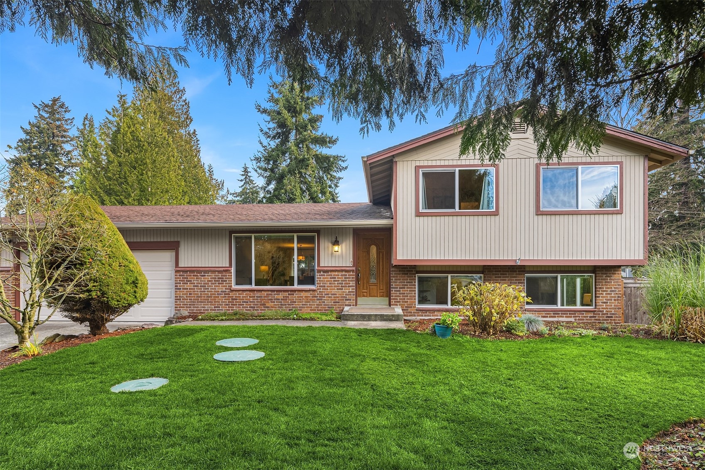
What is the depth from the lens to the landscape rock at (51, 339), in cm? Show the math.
Opposite edges: (40, 343), (61, 335)
Actual size across the line of sight ≈ 40.2 cm
Size in the image = √((61 - 40)² + (343 - 335)²) = 22 px
Focal length ≈ 360 px
Distance from the camera = focal length · actual size / size in the image = 360 · 40.2 / 22 = 657.8 cm
